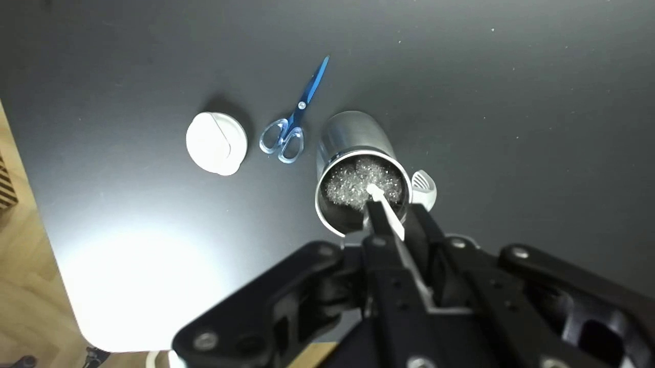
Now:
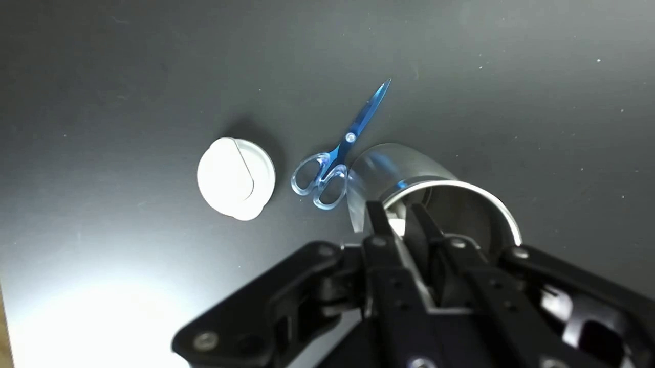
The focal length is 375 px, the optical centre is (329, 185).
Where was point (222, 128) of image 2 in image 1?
[201, 104]
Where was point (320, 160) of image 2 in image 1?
[280, 125]
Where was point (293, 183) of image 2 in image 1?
[262, 144]
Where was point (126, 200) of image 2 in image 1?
[133, 166]
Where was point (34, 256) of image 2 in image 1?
[69, 213]
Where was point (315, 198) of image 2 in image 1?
[279, 155]
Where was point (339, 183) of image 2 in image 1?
[296, 141]
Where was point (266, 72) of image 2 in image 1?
[231, 57]
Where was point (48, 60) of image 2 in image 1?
[56, 59]
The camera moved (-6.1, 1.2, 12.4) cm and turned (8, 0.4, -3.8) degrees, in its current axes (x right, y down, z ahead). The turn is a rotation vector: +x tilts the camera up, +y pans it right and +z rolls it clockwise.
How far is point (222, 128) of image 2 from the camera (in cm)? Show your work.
Same point in image 1: (201, 104)
Lens distortion: small
Corrected for the turn = (201, 104) rotated by (-8, -0.4, 3.8) degrees = (205, 149)
Shift in y = 149 - 128 = 21 px
Pixels from centre = 149 - 185 = -36 px
Depth = (focal length × move down - pixels from centre × move ahead) / shift = (375 × 1.2 - (-36) × 12.4) / 21 = (450 - (-446.4)) / 21 = 896.4 / 21 = 42.7 cm
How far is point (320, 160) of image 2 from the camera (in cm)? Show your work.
Same point in image 1: (280, 125)
Lens distortion: small
Corrected for the turn = (280, 125) rotated by (-8, -0.4, 3.8) degrees = (280, 175)
Shift in x = 280 - 320 = -40 px
Pixels from centre = 280 - 329 = -49 px
Depth = (focal length × move right - pixels from centre × move ahead) / shift = (375 × (-6.1) - (-49) × 12.4) / (-40) = (-2287.5 - (-607.6)) / (-40) = -1679.9 / (-40) = 42.0 cm
